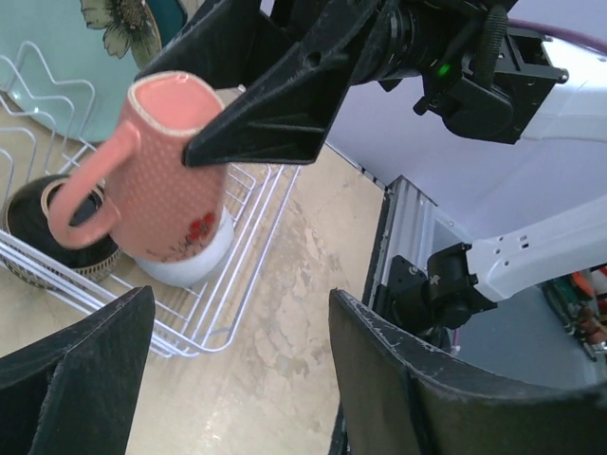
**Question:** To spot the salmon-pink mug near the beginning of an edge-to-edge sweep of the photo, should the sweep begin at the left or right edge?
(a) left
(b) right
**Answer:** a

**Question:** If a conveyor moved the salmon-pink mug sideways until it reached the gripper, would it carry the salmon-pink mug left or right in the camera image?
(a) left
(b) right
**Answer:** b

